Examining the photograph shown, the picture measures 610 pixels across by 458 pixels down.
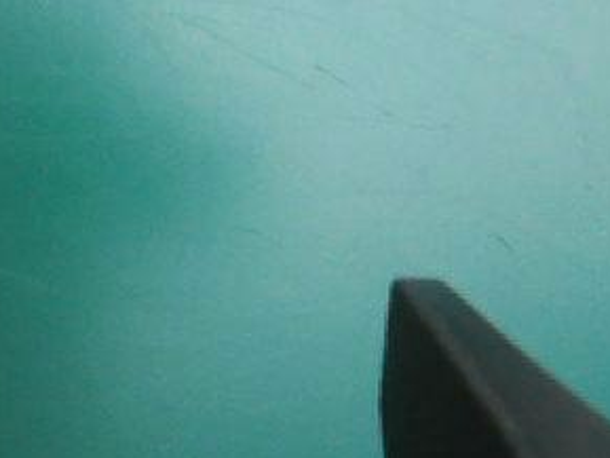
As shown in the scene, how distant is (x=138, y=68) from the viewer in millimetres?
241

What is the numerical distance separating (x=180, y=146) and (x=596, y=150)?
10.2 cm

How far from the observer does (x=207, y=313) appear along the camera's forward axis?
0.842ft

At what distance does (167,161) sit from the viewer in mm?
247

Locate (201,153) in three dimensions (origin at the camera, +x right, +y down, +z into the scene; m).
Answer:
(-0.024, -0.018, 0.248)

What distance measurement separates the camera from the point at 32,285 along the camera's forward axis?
0.247 meters

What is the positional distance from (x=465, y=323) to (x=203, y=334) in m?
0.155

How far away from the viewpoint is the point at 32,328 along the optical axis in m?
0.249

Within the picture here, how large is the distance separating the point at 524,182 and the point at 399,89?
1.52 inches

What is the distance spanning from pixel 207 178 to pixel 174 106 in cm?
1.9

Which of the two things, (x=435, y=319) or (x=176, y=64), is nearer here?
(x=435, y=319)

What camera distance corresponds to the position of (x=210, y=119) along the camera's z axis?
0.247 meters

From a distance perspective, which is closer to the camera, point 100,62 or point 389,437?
point 389,437

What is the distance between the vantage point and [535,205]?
0.877ft

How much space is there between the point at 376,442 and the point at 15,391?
0.089 m

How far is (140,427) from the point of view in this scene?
259 mm

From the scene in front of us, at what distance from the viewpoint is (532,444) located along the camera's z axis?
0.088 m

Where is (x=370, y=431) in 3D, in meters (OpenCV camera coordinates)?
(0.015, 0.049, 0.270)

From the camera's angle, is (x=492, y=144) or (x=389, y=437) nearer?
(x=389, y=437)

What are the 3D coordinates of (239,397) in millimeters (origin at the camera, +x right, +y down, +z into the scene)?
(-16, 41, 262)

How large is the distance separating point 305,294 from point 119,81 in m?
0.069
